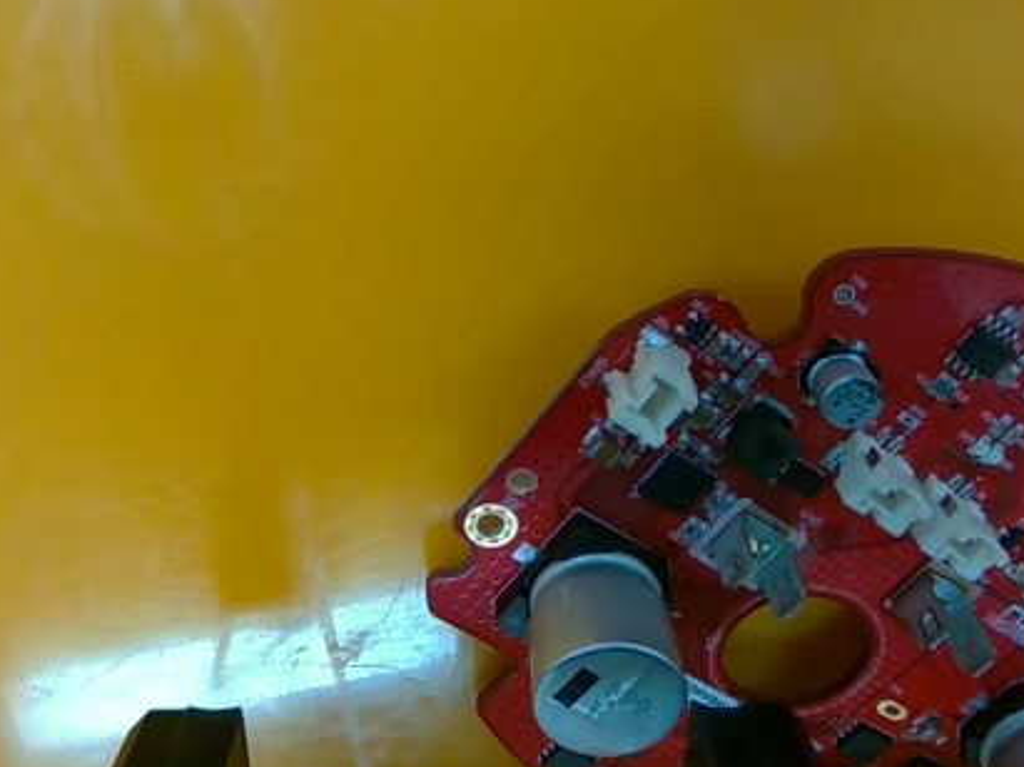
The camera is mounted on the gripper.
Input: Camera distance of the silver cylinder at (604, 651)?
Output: It's about 10.0 cm away.
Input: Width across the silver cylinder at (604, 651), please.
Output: Close to 1.5 cm.
